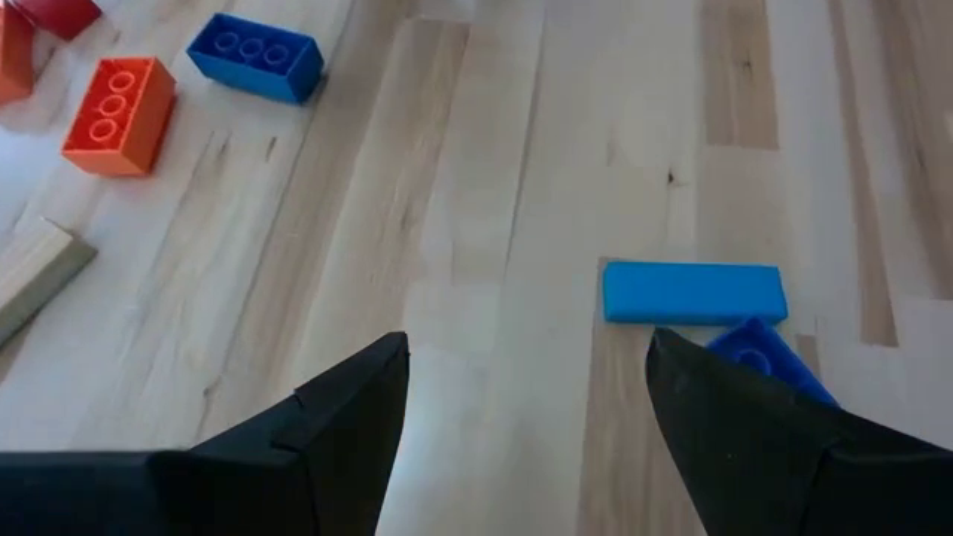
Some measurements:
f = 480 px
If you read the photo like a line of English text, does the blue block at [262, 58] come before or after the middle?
before
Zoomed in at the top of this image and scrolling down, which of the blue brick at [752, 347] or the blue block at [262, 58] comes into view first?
the blue block
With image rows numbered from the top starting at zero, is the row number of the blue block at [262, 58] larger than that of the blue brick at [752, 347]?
no
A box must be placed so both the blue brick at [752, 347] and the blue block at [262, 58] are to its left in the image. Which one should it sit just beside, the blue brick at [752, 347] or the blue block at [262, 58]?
the blue brick
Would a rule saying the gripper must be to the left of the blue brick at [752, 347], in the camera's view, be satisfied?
yes
